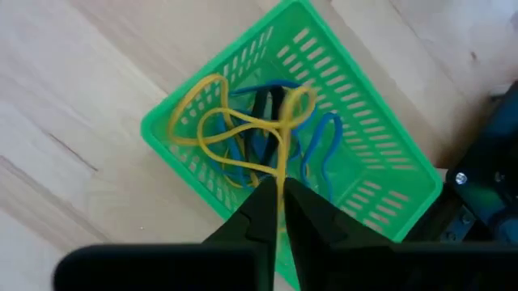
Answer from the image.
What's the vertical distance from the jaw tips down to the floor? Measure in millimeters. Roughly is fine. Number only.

86

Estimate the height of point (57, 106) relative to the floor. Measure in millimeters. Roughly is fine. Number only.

0

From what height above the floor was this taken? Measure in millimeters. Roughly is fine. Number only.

189

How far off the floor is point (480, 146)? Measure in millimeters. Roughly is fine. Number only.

24

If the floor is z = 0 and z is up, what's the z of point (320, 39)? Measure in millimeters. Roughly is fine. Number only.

51

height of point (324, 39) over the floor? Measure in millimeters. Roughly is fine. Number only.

54

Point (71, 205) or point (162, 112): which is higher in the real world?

point (162, 112)

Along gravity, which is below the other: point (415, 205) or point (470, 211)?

point (470, 211)

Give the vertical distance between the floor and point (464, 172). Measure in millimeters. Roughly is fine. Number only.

25

